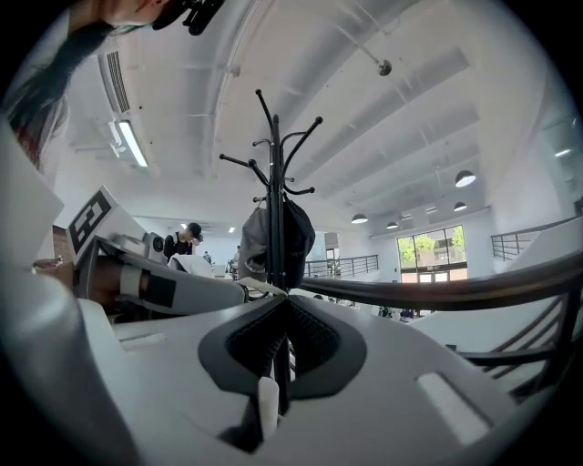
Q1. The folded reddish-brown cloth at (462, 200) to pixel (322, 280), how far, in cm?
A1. I'd need a view that shows the folded reddish-brown cloth, and this one doesn't.

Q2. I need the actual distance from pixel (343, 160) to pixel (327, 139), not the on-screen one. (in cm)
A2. about 91 centimetres

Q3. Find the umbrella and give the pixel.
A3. No umbrella in view, so I can't say.

